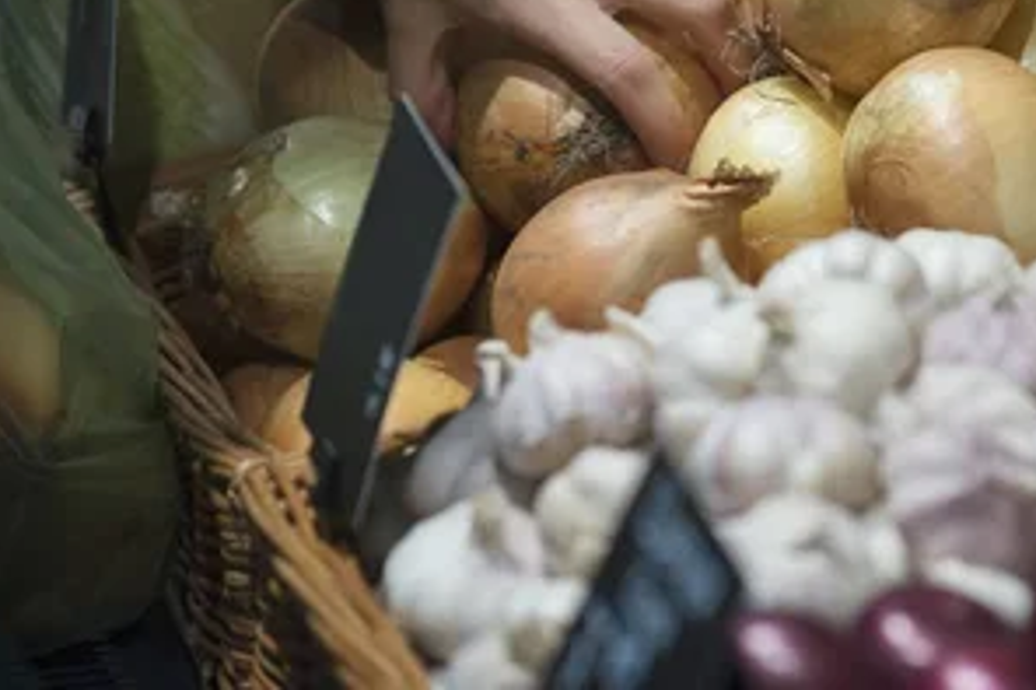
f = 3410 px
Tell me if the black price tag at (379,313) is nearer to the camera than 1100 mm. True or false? True
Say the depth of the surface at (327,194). 1025 mm
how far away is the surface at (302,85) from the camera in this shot 1105 mm
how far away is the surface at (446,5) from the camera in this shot 1048 mm
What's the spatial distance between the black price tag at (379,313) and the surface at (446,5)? 211 mm
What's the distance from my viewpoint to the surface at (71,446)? 978 mm
